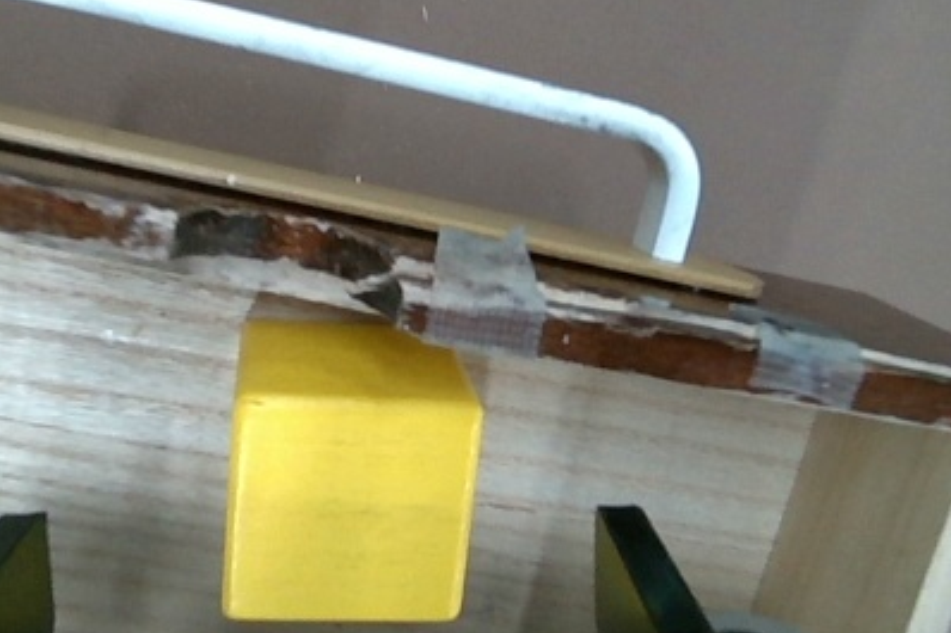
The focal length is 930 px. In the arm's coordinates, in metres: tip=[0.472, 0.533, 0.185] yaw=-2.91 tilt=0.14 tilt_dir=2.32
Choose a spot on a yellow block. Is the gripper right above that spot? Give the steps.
Yellow block: at (350, 466)
Going straight down, the gripper lands at: (323, 484)
Gap right in the picture ≈ 0.006 m
Gap up in the picture ≈ 0.003 m
Picture right, in the arm's axes = (cos(yaw), sin(yaw)) = (cos(-2.91), sin(-2.91)) = (-0.973, -0.230)
Picture up, in the arm's axes = (-sin(yaw), cos(yaw)) = (0.230, -0.973)
Move = gap right × picture right + gap up × picture up = 0.006 × (-0.973, -0.230) + 0.003 × (0.230, -0.973) = (-0.005, -0.004) m
New position = tip + move = (0.472, 0.533) + (-0.005, -0.004) = (0.467, 0.529) m
Length of the move = √((-0.005)² + (-0.004)²) = 0.006 m
Lined up (within 0.02 m)? 0.006 < 0.02, so yes
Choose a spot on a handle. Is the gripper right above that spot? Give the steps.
Handle: at (309, 44)
Going straight down, the gripper lands at: (323, 484)
Gap right in the picture ≈ 0.000 m
Gap up in the picture ≈ 0.081 m
Picture right, in the arm's axes = (cos(yaw), sin(yaw)) = (cos(-2.91), sin(-2.91)) = (-0.973, -0.230)
Picture up, in the arm's axes = (-sin(yaw), cos(yaw)) = (0.230, -0.973)
Move = gap right × picture right + gap up × picture up = 0.000 × (-0.973, -0.230) + 0.081 × (0.230, -0.973) = (0.019, -0.079) m
New position = tip + move = (0.472, 0.533) + (0.019, -0.079) = (0.491, 0.454) m
Length of the move = √(0.019² + (-0.079)²) = 0.081 m
Lined up (within 0.02 m)? 0.081 ≥ 0.02, so no
